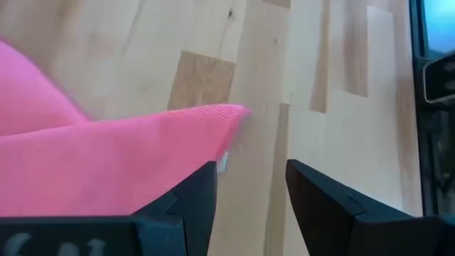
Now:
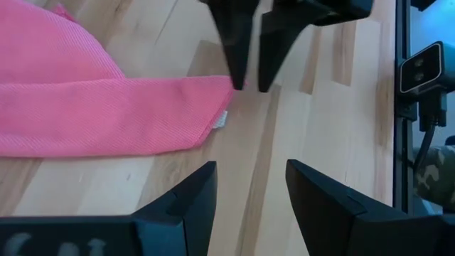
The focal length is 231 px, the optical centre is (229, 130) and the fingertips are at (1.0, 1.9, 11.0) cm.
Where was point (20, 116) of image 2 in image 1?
out of view
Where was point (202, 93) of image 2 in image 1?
[194, 132]
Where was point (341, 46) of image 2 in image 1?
[353, 47]
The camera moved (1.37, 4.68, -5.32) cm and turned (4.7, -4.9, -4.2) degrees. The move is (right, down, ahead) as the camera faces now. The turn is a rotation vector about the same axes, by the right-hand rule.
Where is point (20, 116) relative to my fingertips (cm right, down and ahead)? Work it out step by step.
Same point in image 1: out of view, so can't triangulate
Depth by eye ≈ 18.9 cm
Right of the camera ≈ -17.3 cm
Down from the camera ≈ -1.1 cm
Offset = (right, down, depth) - fingertips = (-17.3, -1.1, 18.9) - (1.0, 1.9, 11.0) = (-18.3, -3.0, 7.9) cm
Between the fingers? no
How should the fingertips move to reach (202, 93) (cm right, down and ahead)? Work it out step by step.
Same point in image 1: (194, 132)
Lens distortion: small
Without the rotation = (194, 132) rotated by (-4.7, 4.9, 4.2) degrees = (213, 149)
Shift in y = 149 - 93 = 56 px
Pixels from centre = 149 - 130 = 19 px
Depth = (focal length · move down - pixels from centre · move ahead) / shift = (231 · 4.68 - 19 · (-5.32)) / 56 = (1081.08 - (-101.08)) / 56 = 1182.16 / 56 = 21.1 cm
Right of the camera = (x - centre x) · depth / focal length = (202 - 229) · 21.1 / 231 = -2.5 cm
Down from the camera = (y - centre y) · depth / focal length = (93 - 130) · 21.1 / 231 = -3.4 cm
Offset = (right, down, depth) - fingertips = (-2.5, -3.4, 21.1) - (1.0, 1.9, 11.0) = (-3.5, -5.3, 10.1) cm
Between the fingers? no
